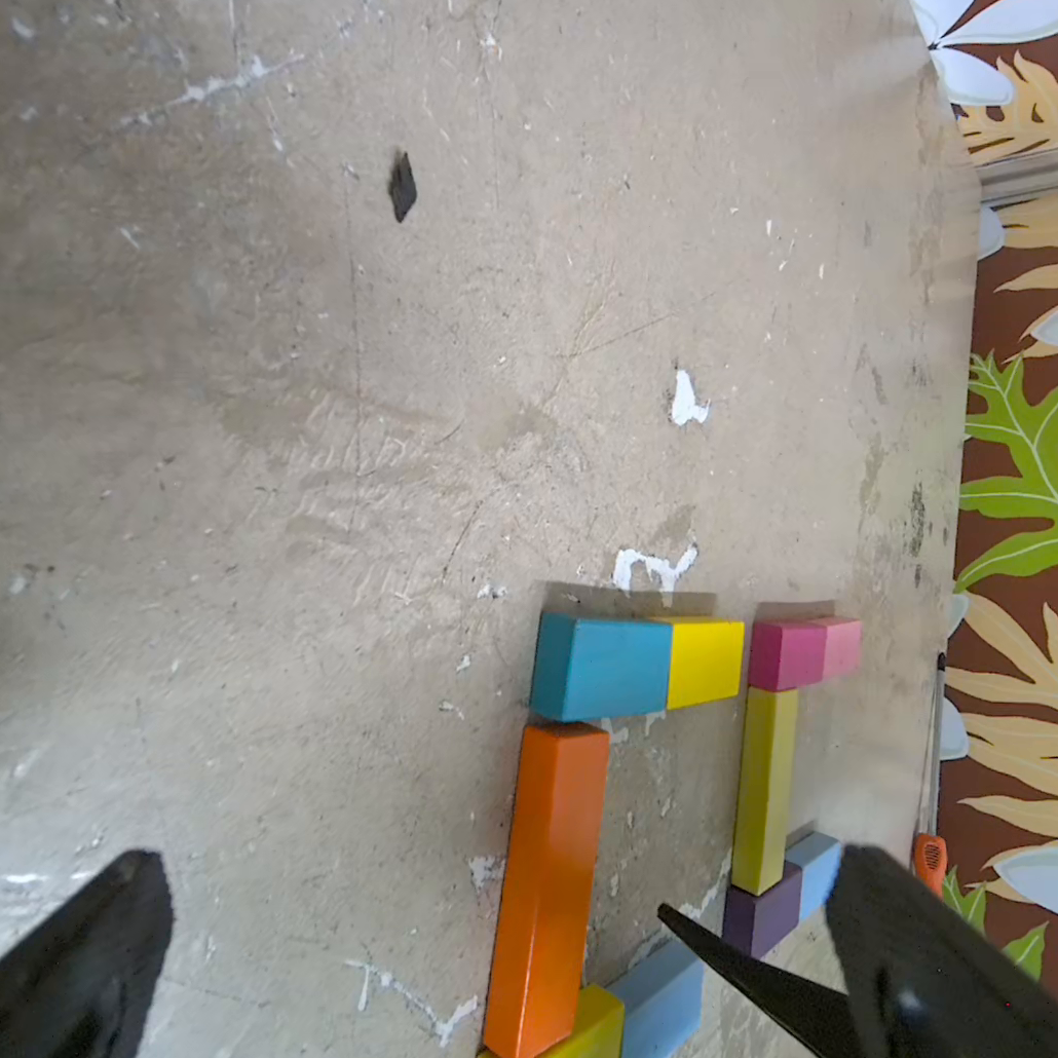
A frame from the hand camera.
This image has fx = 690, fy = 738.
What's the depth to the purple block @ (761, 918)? 12.9 in or so.
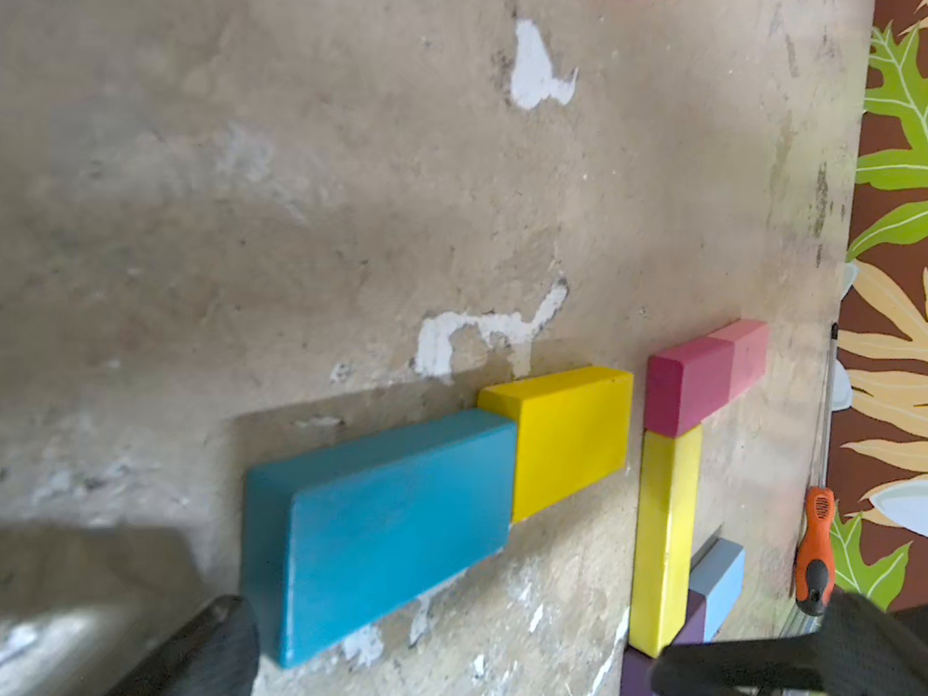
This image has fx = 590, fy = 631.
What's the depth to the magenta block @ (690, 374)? 9.2 in or so.
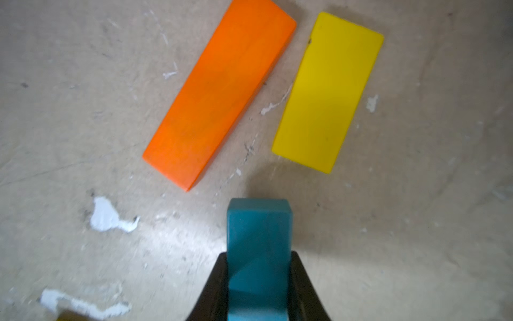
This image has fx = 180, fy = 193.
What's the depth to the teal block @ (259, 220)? 3.2 in or so.
